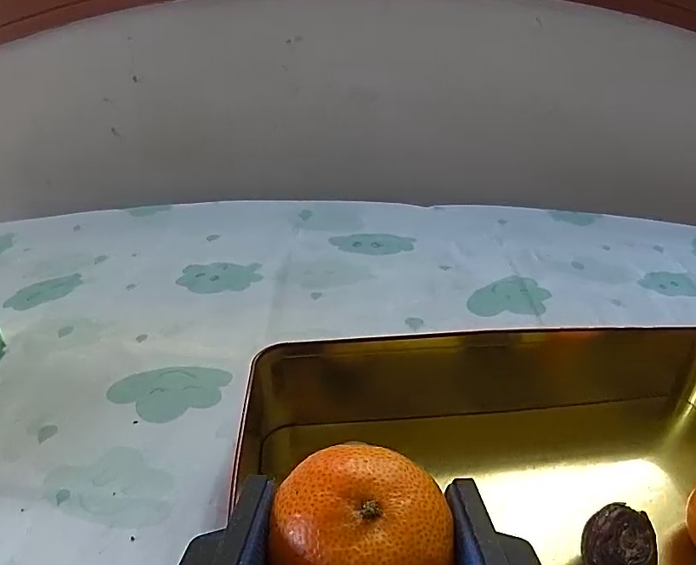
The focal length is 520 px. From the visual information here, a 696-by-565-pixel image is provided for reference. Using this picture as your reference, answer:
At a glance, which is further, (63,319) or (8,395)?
(63,319)

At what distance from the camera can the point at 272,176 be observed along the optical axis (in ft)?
2.01

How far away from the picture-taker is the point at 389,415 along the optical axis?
23.9 cm

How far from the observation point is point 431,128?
572 millimetres

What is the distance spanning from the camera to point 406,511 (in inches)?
3.65

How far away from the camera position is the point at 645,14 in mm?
471

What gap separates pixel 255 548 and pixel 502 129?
0.56 m

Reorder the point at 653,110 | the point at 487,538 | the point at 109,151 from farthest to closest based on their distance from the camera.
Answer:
1. the point at 109,151
2. the point at 653,110
3. the point at 487,538

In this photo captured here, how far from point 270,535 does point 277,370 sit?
12.5 cm

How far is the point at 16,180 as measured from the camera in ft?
2.08

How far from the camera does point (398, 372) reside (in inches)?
8.95

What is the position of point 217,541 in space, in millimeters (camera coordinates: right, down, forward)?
(-25, 48, 88)

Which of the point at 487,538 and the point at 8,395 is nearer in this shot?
the point at 487,538

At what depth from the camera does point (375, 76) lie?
55.2cm

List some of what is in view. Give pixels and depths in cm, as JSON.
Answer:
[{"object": "cloud-printed cloth", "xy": [153, 307], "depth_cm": 34.1}]

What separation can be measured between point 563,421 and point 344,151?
16.99 inches

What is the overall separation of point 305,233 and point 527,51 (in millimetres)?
331

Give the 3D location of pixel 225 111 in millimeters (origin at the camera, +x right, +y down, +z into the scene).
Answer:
(-142, -203, 581)
